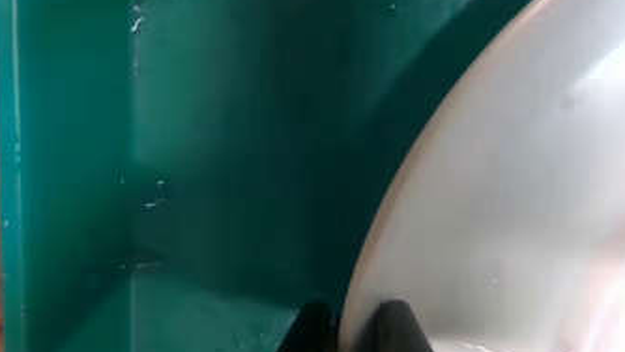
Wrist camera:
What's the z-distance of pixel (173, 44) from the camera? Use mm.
97 mm
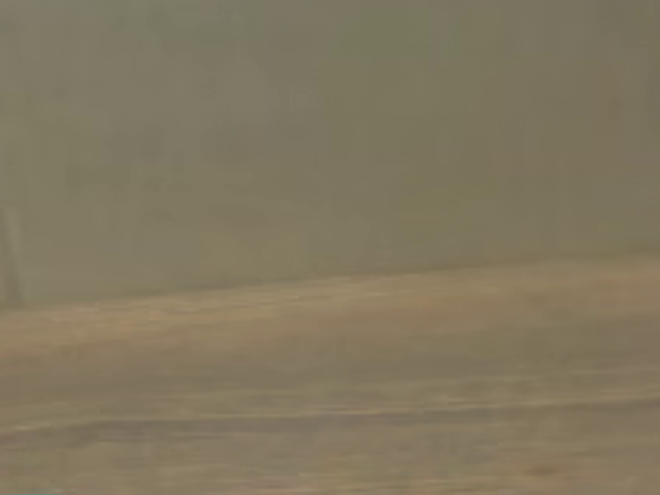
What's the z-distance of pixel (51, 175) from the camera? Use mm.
613 mm
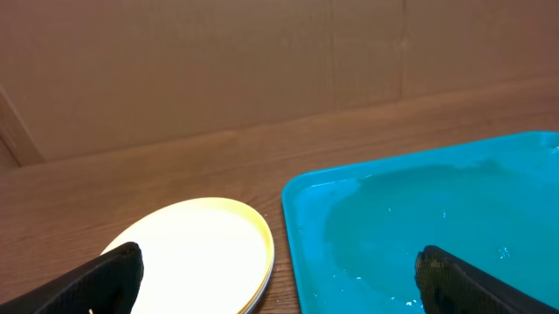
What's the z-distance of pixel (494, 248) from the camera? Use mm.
270 mm
